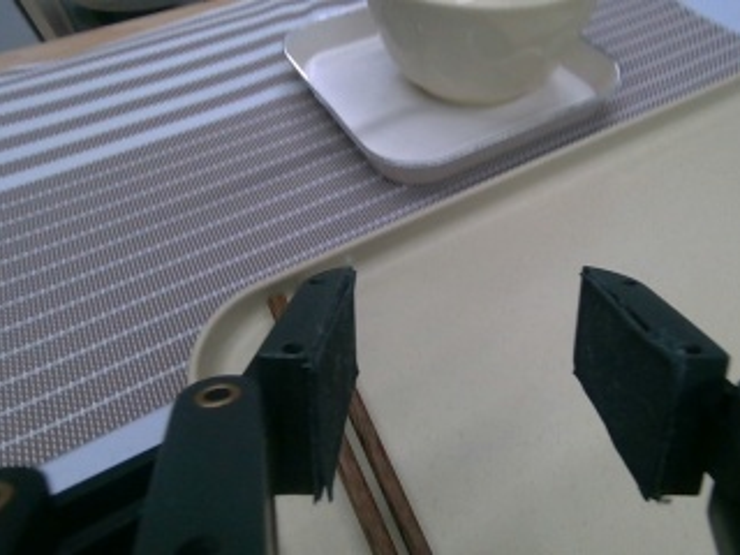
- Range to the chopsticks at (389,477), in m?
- 0.152 metres.
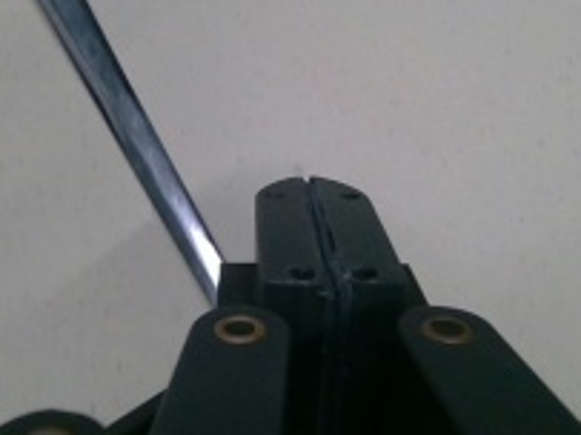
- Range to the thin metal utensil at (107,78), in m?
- 0.127 metres.
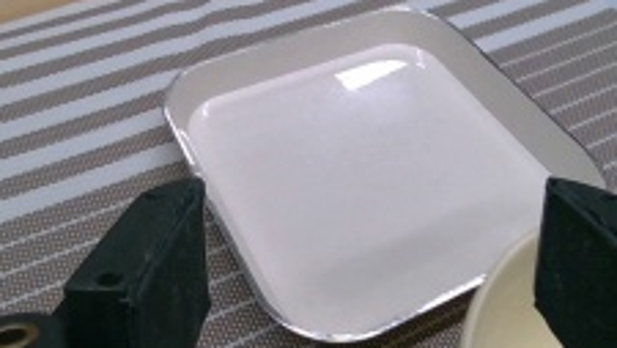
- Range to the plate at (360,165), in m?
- 0.258 metres.
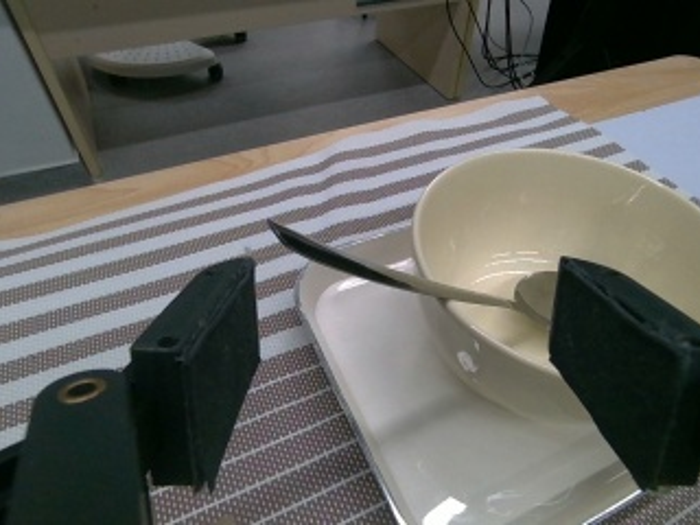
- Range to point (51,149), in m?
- 1.158 metres.
